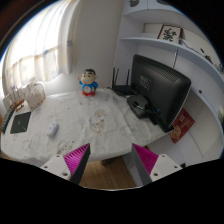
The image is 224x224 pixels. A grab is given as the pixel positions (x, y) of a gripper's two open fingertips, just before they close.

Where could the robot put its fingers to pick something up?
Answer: [[48, 125], [56, 134]]

